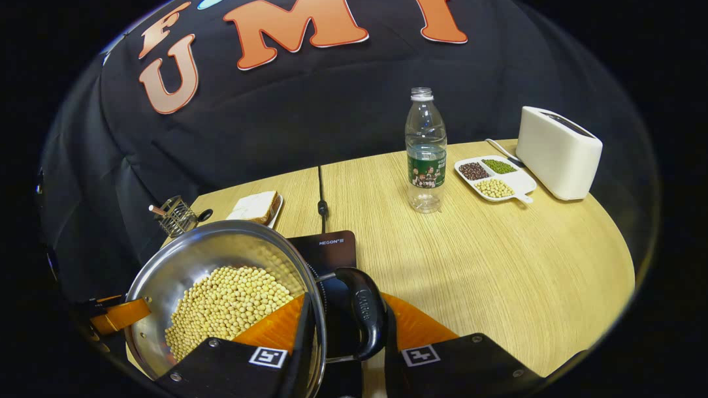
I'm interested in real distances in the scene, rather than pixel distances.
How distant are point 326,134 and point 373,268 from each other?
0.445 meters

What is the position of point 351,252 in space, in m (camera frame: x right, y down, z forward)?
(-0.002, 0.073, 0.243)

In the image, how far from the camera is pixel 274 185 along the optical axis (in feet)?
1.787

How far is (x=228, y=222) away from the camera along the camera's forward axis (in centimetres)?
20.2

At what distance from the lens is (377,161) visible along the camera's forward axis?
1.831 feet

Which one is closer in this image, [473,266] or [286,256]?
[286,256]

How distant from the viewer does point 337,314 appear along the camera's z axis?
175 millimetres

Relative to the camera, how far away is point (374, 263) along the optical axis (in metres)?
0.282

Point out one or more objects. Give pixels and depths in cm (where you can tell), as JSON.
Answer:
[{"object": "white toaster", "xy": [557, 152]}, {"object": "plate", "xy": [275, 214], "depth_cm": 39.7}, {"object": "black induction cooktop", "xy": [330, 246], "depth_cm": 25.7}, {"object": "steel pot", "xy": [196, 253], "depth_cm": 20.5}, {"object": "cable", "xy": [321, 203]}, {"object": "water bottle", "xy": [425, 152]}]

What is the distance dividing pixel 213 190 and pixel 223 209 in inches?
7.67

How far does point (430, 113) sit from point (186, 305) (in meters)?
0.437

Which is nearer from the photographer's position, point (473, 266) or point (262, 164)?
point (473, 266)

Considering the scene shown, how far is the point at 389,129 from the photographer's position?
0.580m

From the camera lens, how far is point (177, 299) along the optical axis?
17.6cm

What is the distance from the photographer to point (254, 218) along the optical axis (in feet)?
1.148

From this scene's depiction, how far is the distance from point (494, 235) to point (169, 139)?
0.876 meters

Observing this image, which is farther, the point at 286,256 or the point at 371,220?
the point at 371,220

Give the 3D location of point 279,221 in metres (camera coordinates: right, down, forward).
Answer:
(-0.148, 0.051, 0.399)
